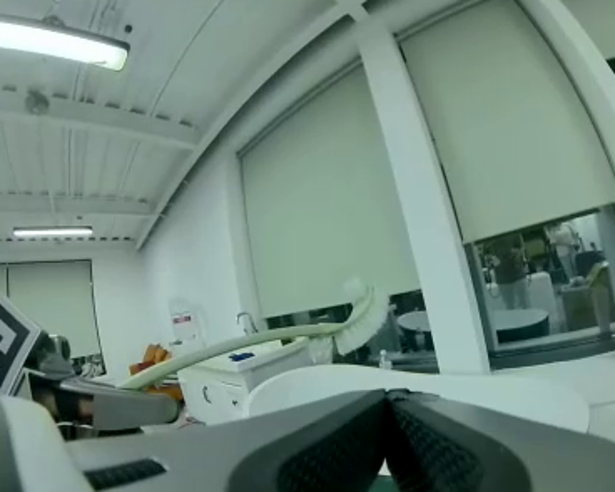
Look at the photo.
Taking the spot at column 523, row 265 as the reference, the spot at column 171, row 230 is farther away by 2588 mm.
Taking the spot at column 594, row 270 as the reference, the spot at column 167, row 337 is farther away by 3192 mm.
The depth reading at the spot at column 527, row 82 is 811 mm.
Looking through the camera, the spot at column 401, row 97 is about 1164 mm away.
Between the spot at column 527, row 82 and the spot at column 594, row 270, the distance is 1027 mm.
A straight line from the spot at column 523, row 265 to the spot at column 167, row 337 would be 4695 mm long.
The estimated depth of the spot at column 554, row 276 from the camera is 902 mm.
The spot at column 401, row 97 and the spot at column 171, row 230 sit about 3459 mm from each other.
